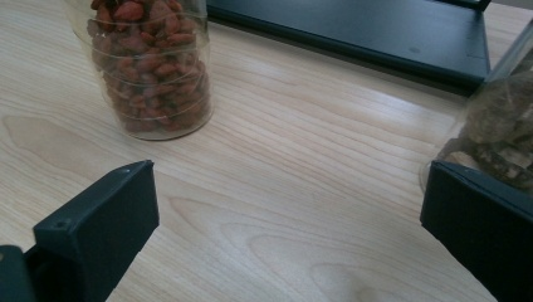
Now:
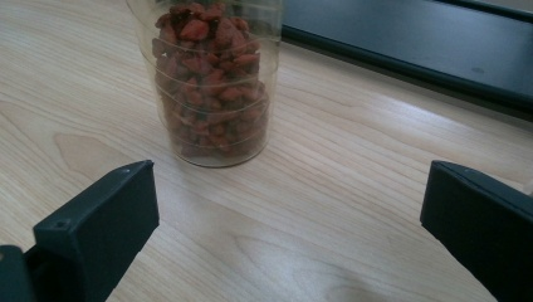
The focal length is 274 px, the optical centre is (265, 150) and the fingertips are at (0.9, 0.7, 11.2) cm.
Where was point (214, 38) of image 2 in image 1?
[149, 19]
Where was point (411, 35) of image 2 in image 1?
[357, 21]
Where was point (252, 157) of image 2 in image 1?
[193, 131]
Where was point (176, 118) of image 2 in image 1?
[115, 94]
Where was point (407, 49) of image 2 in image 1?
[353, 33]
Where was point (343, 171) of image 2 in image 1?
[279, 141]
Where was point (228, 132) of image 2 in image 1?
[166, 106]
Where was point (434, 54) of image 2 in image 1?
[376, 37]
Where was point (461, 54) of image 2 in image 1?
[400, 36]
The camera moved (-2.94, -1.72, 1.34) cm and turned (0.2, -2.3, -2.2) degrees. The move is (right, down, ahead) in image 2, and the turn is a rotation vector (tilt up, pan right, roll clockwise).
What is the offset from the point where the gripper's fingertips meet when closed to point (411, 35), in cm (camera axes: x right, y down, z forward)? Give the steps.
Match in image 1: (357, 21)
Lens distortion: small
Without the rotation = (357, 21) rotated by (-0.2, 2.3, 2.2) degrees = (374, 24)
Shift in x = 374 - 411 = -37 px
Pixels from centre = 374 - 265 = 109 px
Depth = (focal length * move right - pixels from centre * move ahead) / shift = (274 * (-2.94) - 109 * 1.34) / (-37) = (-805.56 - 146.06) / (-37) = -951.62 / (-37) = 25.7 cm
Right of the camera ~ 13.8 cm
Down from the camera ~ -10.9 cm
From the fingertips = (right, down, depth) - fingertips = (13.8, -10.9, 25.7) - (0.9, 0.7, 11.2) = (12.9, -11.6, 14.5) cm
Is that point where the fingertips would close? no
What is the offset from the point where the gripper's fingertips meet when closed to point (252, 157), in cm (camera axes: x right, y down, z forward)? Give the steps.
Match in image 1: (193, 131)
Lens distortion: small
Without the rotation = (193, 131) rotated by (-0.2, 2.3, 2.2) degrees = (205, 130)
Shift in x = 205 - 252 = -47 px
Pixels from centre = 205 - 265 = -60 px
Depth = (focal length * move right - pixels from centre * move ahead) / shift = (274 * (-2.94) - (-60) * 1.34) / (-47) = (-805.56 - (-80.4)) / (-47) = -725.16 / (-47) = 15.4 cm
Right of the camera = (x - centre x) * depth / focal length = (252 - 265) * 15.4 / 274 = -0.7 cm
Down from the camera = (y - centre y) * depth / focal length = (157 - 150) * 15.4 / 274 = 0.4 cm
From the fingertips = (right, down, depth) - fingertips = (-0.7, 0.4, 15.4) - (0.9, 0.7, 11.2) = (-1.6, -0.3, 4.2) cm
Is that point where the fingertips would close? no
